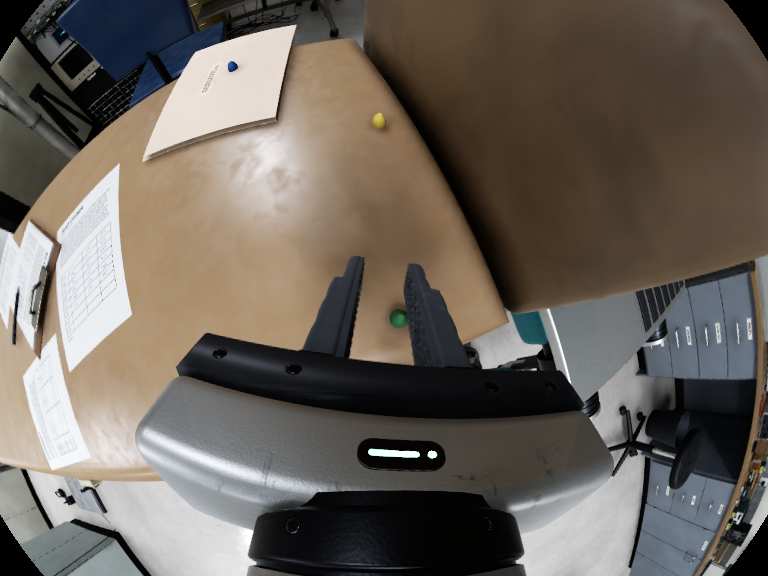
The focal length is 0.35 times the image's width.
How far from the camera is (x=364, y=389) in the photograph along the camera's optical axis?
0.221 feet

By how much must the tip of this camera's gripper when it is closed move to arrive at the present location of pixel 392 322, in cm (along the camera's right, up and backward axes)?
(0.7, -4.2, -3.4)

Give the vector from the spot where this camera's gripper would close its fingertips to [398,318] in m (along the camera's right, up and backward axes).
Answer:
(0.012, -0.037, -0.027)

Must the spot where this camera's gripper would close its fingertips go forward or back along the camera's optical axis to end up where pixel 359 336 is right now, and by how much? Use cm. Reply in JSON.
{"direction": "forward", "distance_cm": 3.8}

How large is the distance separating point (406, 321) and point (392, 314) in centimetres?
1.4

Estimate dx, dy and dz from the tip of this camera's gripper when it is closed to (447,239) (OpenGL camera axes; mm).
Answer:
(65, 40, -62)

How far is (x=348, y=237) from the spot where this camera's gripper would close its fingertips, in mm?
76

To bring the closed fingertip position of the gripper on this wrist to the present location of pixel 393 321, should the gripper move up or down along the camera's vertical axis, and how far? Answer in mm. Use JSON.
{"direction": "down", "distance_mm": 41}

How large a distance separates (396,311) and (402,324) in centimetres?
1.3

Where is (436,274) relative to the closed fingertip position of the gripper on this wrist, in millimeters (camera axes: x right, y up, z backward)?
(52, 3, -54)

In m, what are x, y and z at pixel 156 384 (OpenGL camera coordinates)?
(-0.261, -0.111, -0.216)

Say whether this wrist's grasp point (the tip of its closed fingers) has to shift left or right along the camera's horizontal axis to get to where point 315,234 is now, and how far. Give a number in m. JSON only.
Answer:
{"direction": "left", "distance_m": 0.069}

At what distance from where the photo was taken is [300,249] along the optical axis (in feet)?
0.840

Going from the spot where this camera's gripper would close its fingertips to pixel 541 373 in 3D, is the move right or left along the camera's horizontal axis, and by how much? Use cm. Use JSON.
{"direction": "right", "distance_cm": 5.5}

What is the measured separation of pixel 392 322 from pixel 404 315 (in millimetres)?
13

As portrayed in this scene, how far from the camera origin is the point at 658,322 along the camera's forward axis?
13.86 inches

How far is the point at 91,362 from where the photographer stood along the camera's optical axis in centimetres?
20.5

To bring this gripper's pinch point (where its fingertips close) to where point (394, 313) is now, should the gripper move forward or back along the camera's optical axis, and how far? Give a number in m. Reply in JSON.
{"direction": "forward", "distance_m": 0.032}

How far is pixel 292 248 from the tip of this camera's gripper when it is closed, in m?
0.107

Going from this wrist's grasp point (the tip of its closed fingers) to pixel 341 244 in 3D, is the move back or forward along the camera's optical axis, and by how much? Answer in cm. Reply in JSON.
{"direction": "forward", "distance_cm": 5.2}
